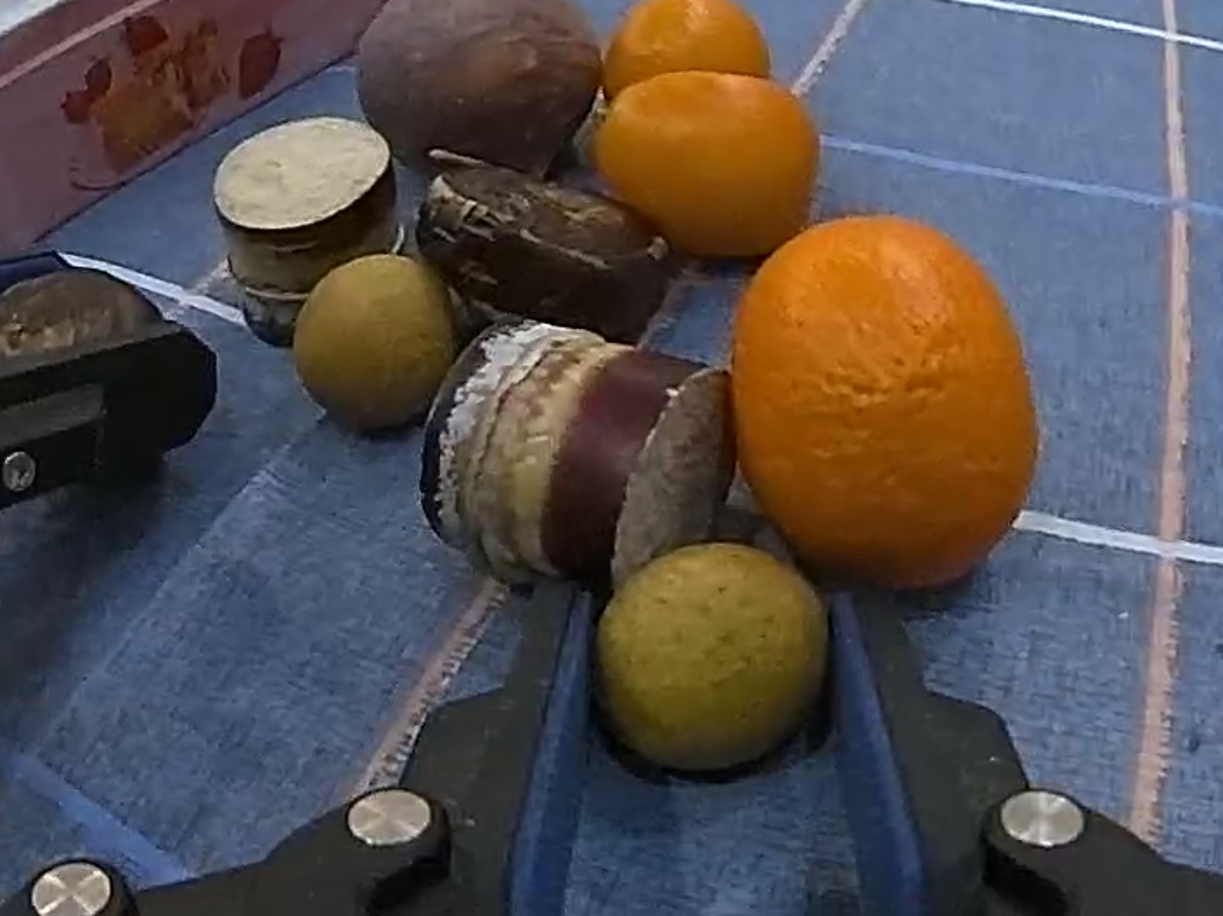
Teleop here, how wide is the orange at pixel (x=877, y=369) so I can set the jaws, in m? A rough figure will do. Around 0.03 m across.
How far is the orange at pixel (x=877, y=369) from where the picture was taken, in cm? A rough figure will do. 12 cm or so.
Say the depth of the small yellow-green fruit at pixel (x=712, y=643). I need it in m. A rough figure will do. Depth: 0.11 m.
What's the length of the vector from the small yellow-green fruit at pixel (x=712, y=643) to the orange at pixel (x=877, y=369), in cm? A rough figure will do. Estimated: 4 cm.
